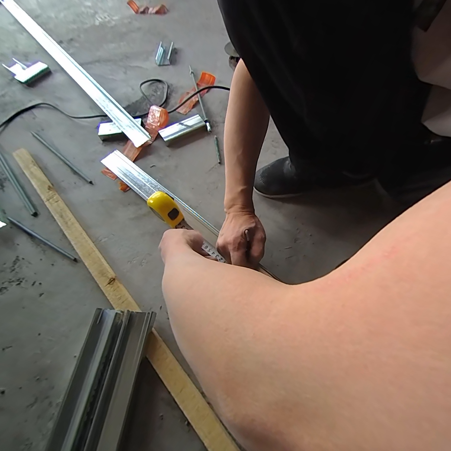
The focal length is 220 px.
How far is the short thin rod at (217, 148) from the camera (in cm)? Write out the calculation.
Opposite edges: (215, 135), (220, 164)
Physical size ≈ 8.0 cm
Size in the image = √((220 - 215)² + (164 - 135)²) = 29 px
Depth = focal length · physical size / size in the image = 220 · 8.0 / 29 = 60.7 cm
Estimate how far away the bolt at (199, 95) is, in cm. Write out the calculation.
Opposite edges: (189, 65), (210, 132)
Physical size ≈ 22.4 cm
Size in the image = √((210 - 189)² + (132 - 65)²) = 70 px
Depth = focal length · physical size / size in the image = 220 · 22.4 / 70 = 70.4 cm
